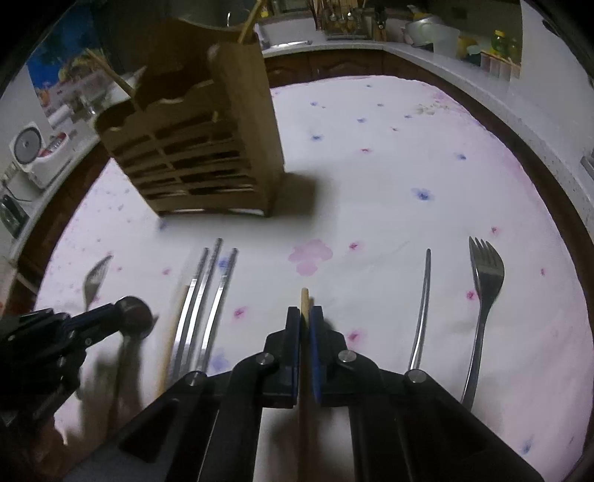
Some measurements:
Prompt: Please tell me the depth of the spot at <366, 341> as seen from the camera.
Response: Approximately 12.0 cm.

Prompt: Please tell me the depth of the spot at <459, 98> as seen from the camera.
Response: Approximately 31.0 cm.

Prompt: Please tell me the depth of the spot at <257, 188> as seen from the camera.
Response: Approximately 16.5 cm.

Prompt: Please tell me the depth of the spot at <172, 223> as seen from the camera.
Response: Approximately 20.4 cm.

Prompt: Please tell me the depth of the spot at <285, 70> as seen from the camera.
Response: Approximately 84.3 cm.

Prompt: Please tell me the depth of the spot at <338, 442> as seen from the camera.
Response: Approximately 9.0 cm.

